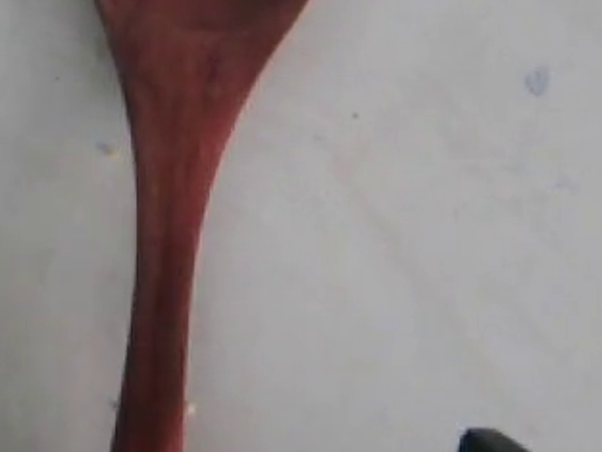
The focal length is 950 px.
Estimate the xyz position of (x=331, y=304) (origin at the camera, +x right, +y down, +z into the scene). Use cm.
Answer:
(0.5, 1.2, 15.1)

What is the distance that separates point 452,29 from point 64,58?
6.1 cm

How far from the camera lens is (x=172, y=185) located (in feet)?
0.462

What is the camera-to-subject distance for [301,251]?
151mm

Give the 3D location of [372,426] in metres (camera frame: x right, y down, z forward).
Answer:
(0.011, 0.032, 0.152)

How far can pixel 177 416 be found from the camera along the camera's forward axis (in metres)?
0.143

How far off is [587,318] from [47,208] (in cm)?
8.7

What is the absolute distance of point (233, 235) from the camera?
0.149 meters

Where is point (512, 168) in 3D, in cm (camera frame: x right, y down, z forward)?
(3.3, -0.9, 15.7)

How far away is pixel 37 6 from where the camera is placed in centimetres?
14.4

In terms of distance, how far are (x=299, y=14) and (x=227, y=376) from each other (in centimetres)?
5.6

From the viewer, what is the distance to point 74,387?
144mm

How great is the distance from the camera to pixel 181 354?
144 mm

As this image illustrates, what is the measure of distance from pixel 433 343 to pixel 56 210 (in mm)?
63

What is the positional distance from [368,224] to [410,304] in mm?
14

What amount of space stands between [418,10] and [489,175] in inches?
1.12

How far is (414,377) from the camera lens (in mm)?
153

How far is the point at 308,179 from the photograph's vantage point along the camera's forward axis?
151mm
